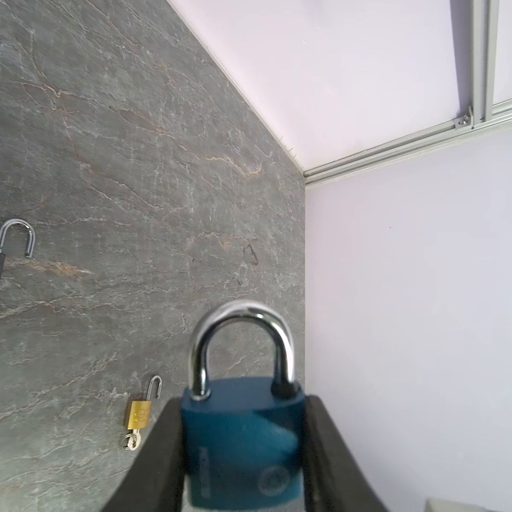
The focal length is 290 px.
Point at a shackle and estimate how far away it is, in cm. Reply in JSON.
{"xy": [242, 310], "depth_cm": 8.4}
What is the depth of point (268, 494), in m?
0.081
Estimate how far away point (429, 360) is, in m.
0.560
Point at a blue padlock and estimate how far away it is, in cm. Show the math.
Position in the image: (245, 420)
Endpoints: (181, 405), (304, 405)
Span in the image = 304 - 181 = 123 px
Physical span ≈ 3.6 cm
Depth = focal length * physical span / span in the image = 290 * 3.6 / 123 = 8.5 cm
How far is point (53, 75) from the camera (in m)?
0.283
